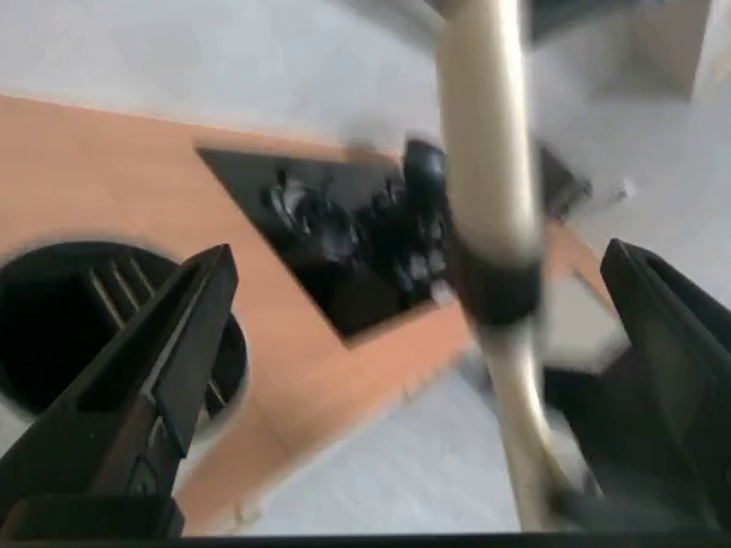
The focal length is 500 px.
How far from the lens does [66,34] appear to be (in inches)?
21.36

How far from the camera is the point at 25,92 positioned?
0.590m

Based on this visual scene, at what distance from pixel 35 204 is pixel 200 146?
259mm

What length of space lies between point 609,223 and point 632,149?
0.239 metres

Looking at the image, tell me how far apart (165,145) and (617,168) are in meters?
1.421

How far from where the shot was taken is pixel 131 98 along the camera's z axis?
640 mm

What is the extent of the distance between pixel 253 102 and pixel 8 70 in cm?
32.9

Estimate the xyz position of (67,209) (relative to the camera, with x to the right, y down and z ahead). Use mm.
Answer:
(-295, -64, 503)

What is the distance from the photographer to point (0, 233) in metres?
0.462

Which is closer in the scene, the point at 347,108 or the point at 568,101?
the point at 347,108

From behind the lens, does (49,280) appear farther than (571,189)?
No

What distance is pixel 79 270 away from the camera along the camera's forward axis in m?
0.277

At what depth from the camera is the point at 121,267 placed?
0.964 feet

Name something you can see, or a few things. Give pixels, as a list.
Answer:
- black band (498, 289)

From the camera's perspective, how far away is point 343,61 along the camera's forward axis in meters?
0.824

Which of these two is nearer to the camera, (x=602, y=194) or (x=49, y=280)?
(x=49, y=280)

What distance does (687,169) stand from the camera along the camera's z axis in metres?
1.472

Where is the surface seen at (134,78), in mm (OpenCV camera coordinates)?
(-286, -243, 628)
